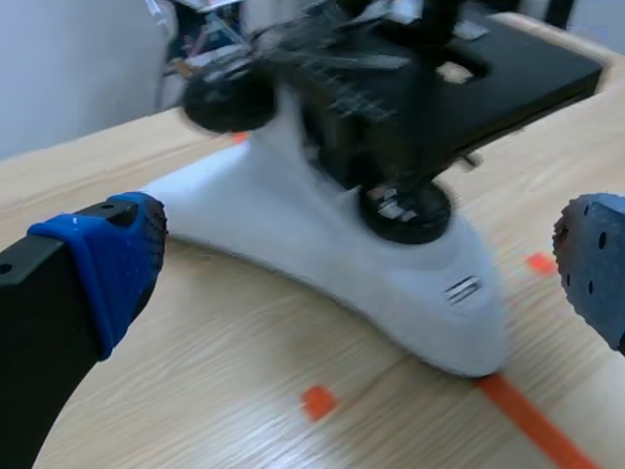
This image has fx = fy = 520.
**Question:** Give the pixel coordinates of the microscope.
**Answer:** x=445, y=291

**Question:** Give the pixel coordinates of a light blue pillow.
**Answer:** No light blue pillow in view, so I can't say.

